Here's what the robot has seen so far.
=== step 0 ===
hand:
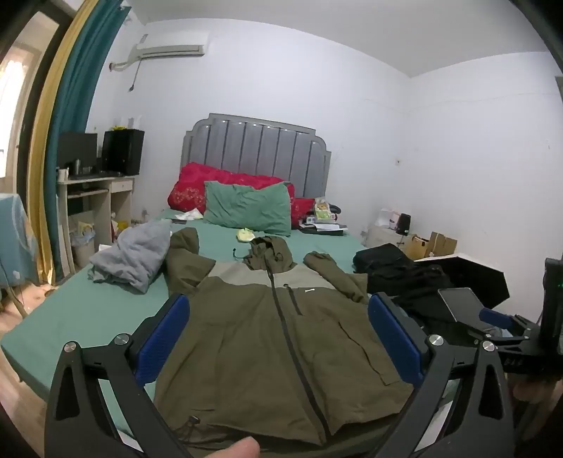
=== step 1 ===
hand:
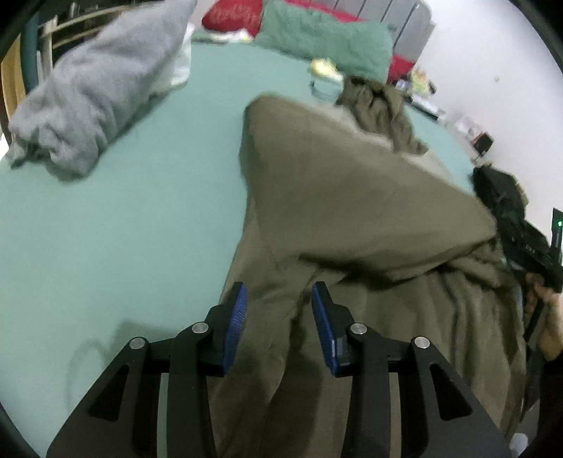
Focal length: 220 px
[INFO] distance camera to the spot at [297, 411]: 10 centimeters
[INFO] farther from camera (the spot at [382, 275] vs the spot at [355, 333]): the spot at [382, 275]
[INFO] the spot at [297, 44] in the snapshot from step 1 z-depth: 66 centimeters
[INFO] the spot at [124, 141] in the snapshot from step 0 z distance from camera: 150 centimeters
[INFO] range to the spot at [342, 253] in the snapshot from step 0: 125 centimeters
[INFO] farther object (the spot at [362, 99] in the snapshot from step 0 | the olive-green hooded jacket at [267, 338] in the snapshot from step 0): the spot at [362, 99] in the snapshot from step 0
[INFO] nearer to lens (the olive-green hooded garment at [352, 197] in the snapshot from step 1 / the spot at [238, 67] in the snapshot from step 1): the olive-green hooded garment at [352, 197] in the snapshot from step 1
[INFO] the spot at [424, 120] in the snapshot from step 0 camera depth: 198 centimeters
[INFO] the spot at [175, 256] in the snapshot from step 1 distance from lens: 15 centimeters
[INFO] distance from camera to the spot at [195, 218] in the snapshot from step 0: 148 centimeters
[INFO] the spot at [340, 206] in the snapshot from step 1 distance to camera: 15 centimeters
